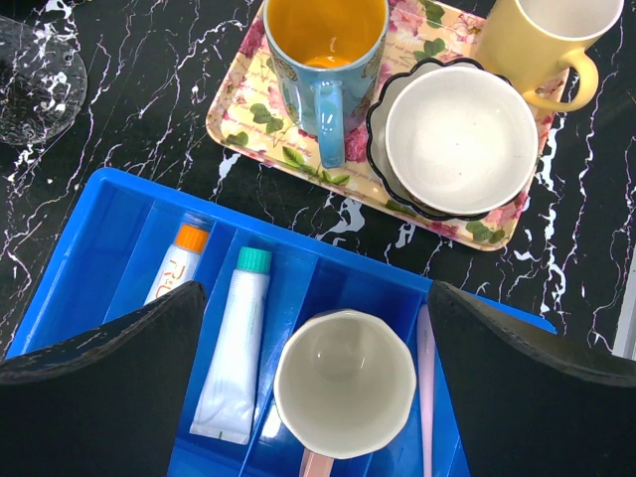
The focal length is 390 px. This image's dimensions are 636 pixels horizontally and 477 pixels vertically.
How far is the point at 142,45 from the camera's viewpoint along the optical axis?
1.265ft

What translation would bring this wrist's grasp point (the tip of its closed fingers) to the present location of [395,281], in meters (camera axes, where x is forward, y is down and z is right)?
(0.116, 0.007, 0.052)

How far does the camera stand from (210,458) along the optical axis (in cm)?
31.2

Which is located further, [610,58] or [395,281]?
[610,58]

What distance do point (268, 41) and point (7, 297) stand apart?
1.066 ft

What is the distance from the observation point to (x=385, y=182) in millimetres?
313

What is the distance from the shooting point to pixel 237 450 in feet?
1.052

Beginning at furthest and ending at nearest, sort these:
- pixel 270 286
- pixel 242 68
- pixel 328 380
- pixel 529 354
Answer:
pixel 242 68
pixel 270 286
pixel 328 380
pixel 529 354

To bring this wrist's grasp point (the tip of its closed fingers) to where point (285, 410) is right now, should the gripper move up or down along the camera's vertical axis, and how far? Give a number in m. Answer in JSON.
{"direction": "down", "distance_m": 0.077}

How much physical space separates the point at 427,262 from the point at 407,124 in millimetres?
125

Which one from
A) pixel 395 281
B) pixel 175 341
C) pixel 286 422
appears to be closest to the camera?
pixel 175 341

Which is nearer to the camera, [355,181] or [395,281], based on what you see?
[395,281]

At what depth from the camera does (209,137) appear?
372mm

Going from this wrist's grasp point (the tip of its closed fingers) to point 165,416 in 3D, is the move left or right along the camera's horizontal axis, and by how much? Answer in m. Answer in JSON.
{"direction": "left", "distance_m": 0.043}

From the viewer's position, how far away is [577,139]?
0.370 metres

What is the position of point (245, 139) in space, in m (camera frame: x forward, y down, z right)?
(0.368, -0.098, -0.072)

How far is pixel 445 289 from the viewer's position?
0.436ft

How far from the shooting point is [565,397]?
2.67 inches

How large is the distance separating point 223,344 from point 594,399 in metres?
0.291

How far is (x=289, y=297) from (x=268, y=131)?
15.7cm

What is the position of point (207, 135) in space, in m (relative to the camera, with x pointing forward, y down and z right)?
(0.372, -0.103, -0.110)

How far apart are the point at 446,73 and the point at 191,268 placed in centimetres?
25.5

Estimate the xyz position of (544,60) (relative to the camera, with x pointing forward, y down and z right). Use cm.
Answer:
(29.4, -14.0, 17.0)

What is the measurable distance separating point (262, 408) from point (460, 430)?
0.238 metres

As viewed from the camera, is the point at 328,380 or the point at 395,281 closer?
the point at 395,281

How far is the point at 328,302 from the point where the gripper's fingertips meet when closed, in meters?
0.196

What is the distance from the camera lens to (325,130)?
0.266 meters
